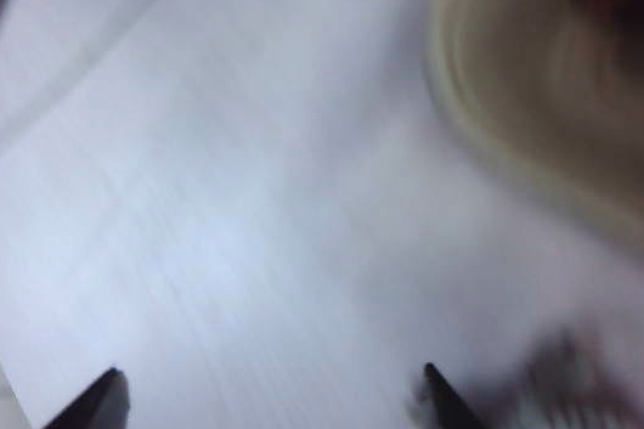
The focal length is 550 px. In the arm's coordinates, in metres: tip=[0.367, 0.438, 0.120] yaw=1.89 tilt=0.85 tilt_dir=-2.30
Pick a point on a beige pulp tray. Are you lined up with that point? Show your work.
Beige pulp tray: at (529, 73)
Spot straight below the gripper: (426, 323)
Offset right in the image ≈ 0.032 m
Offset up in the image ≈ 0.067 m
Image right, in the arm's axes = (cos(yaw), sin(yaw)) = (cos(1.89), sin(1.89)) = (-0.314, 0.949)
Image up, in the arm's axes = (-sin(yaw), cos(yaw)) = (-0.949, -0.314)
Move = offset right * image right + offset up * image up = 0.032 * (-0.314, 0.949) + 0.067 * (-0.949, -0.314) = (-0.074, 0.009) m
Target = tip + move = (0.367, 0.438) + (-0.074, 0.009) = (0.293, 0.447) m
Length of the move = sqrt((-0.074)^2 + 0.009^2) = 0.075 m
Lined up (within 0.02 m)? 0.075 >= 0.02, so no
